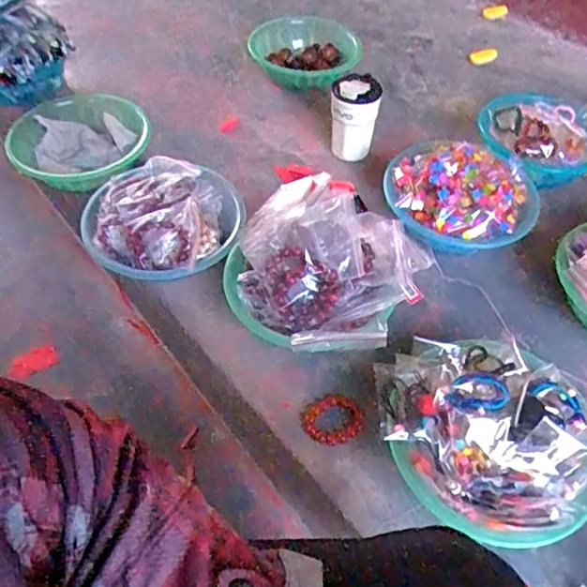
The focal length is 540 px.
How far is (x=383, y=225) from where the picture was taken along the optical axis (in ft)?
2.504

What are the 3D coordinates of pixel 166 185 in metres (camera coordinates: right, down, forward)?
(-0.199, -0.170, 0.849)

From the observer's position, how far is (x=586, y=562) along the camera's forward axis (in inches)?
23.71

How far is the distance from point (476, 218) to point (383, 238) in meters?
0.167

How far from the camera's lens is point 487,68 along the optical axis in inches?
48.77

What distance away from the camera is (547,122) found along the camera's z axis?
0.948 metres

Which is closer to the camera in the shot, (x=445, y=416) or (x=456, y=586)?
(x=456, y=586)

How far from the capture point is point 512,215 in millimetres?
826

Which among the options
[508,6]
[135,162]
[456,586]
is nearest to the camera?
[456,586]

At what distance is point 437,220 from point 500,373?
270 mm

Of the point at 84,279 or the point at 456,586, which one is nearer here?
the point at 456,586

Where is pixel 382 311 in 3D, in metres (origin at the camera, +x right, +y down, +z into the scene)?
(0.114, 0.023, 0.696)

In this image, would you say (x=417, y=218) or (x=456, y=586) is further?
(x=417, y=218)

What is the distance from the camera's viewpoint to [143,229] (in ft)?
2.600

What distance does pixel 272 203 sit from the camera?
0.813m

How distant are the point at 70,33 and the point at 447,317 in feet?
4.468

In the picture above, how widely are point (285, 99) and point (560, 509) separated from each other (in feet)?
2.966

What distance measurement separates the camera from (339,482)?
0.648 meters

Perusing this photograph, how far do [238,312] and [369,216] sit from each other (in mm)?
229

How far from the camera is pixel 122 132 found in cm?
106.2

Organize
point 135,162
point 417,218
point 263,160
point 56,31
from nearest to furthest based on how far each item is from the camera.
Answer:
point 417,218, point 135,162, point 263,160, point 56,31

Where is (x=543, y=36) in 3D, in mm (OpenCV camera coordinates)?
(601, -619, 1304)

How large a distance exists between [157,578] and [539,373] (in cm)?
50.3
